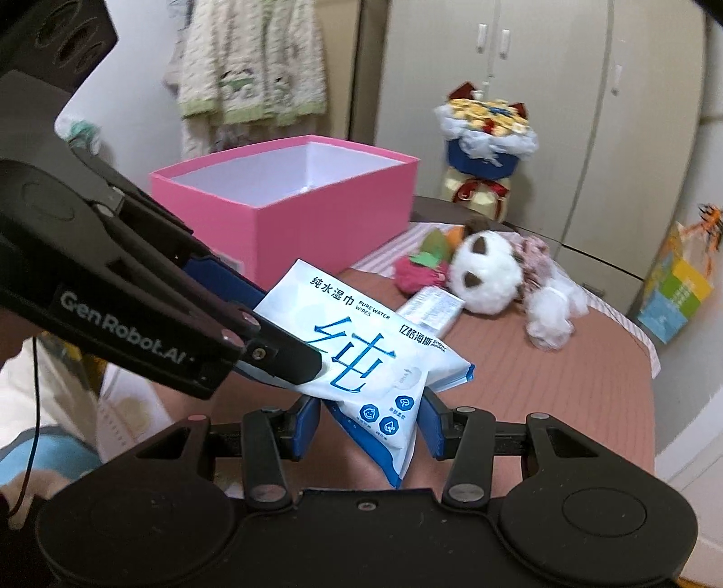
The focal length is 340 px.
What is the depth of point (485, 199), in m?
0.814
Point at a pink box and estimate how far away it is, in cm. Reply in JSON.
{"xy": [320, 201], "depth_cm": 28.4}
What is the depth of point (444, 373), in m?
0.155
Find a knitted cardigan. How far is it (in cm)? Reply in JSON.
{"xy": [252, 56], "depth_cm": 80.0}
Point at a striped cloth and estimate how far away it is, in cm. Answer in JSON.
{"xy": [377, 262], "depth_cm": 40.5}
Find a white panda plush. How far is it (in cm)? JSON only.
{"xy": [485, 274], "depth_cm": 30.8}
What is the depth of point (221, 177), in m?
0.393
